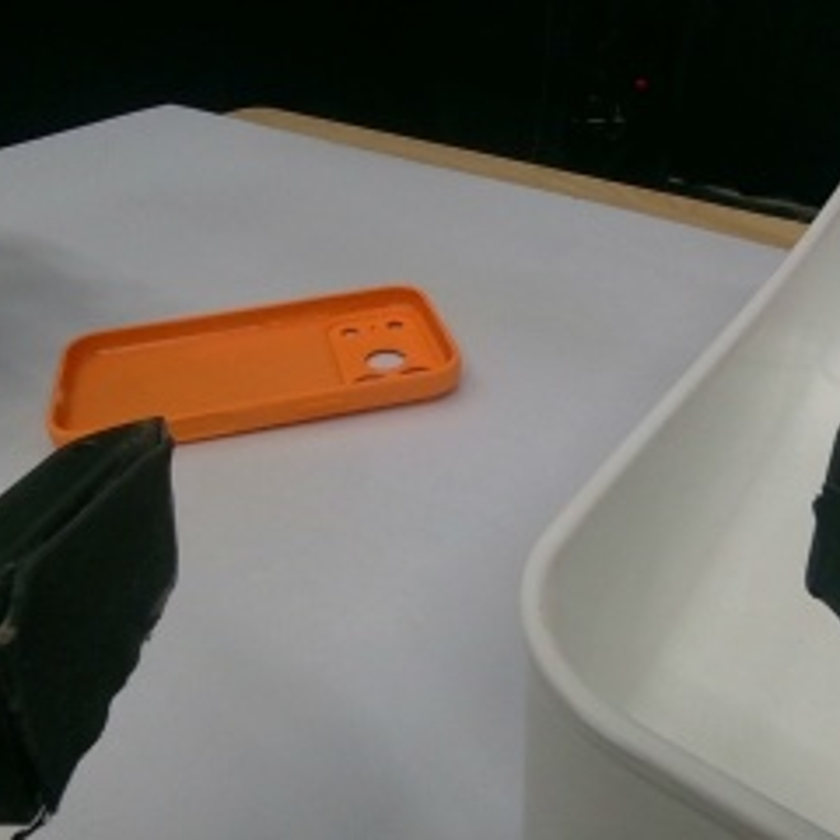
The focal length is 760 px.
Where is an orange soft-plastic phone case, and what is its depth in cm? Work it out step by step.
Pixel: (320, 358)
Opposite edges: (55, 400), (449, 338)
Span in the image = sqrt((449 - 55)^2 + (400 - 338)^2) = 399 px
Real span ≈ 15.6 cm
Distance from the camera = focal length * real span / span in the image = 760 * 15.6 / 399 = 29.7 cm
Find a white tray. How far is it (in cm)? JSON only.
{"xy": [719, 729], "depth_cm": 17.7}
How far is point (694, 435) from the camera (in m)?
0.147
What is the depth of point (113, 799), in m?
0.169
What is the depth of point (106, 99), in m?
1.208
